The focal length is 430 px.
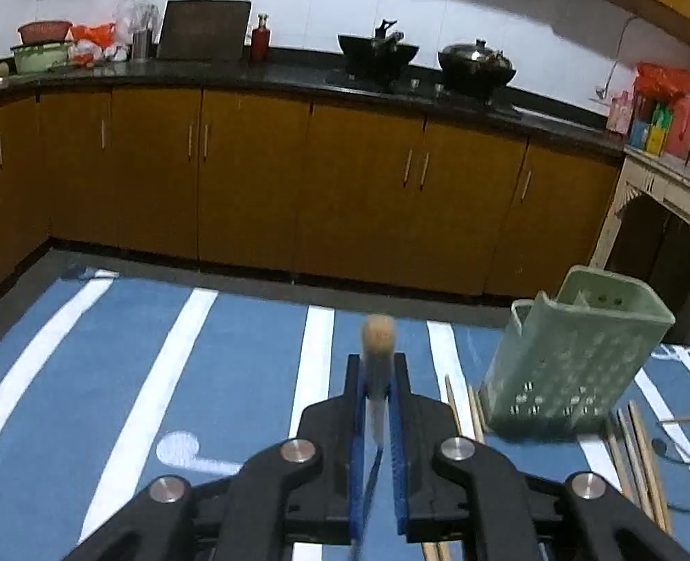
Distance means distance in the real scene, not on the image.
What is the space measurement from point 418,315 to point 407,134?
67.7 centimetres

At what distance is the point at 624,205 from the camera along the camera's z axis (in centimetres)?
129.8

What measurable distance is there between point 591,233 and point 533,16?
1059 mm

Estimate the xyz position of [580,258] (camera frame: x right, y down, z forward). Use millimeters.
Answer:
(978, -87, 1568)

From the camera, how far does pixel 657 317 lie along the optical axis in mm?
269

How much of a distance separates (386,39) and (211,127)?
0.684 meters

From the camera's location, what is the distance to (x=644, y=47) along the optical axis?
1546mm

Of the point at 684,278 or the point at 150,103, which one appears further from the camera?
the point at 684,278

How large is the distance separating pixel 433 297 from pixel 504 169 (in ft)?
1.980

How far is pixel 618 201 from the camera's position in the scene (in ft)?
4.382

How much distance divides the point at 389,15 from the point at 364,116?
27.58 inches

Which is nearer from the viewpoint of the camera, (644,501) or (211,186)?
(644,501)

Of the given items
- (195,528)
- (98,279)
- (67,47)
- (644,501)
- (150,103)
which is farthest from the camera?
(67,47)

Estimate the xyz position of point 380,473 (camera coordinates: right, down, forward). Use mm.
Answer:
(25, 148, 300)

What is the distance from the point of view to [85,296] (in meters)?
0.413

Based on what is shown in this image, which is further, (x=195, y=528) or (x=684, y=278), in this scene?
(x=684, y=278)

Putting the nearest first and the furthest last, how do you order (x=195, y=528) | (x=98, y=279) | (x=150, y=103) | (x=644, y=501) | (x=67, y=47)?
(x=195, y=528), (x=644, y=501), (x=98, y=279), (x=150, y=103), (x=67, y=47)

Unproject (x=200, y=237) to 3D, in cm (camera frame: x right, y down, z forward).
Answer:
(-56.0, -16.3, 157.2)

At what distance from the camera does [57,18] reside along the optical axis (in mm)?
1549

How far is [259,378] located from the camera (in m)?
0.369

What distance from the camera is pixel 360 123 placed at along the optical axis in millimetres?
1337

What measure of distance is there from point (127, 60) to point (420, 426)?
2.147m

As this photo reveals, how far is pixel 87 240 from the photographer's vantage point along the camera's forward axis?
1.593 meters
